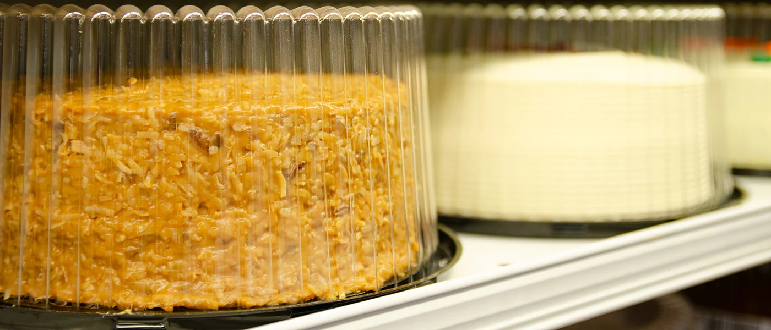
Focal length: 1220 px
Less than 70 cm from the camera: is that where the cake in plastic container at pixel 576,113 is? no
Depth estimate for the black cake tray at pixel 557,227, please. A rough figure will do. approx. 95 cm
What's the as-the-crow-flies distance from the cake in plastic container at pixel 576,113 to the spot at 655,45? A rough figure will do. approx. 9 cm
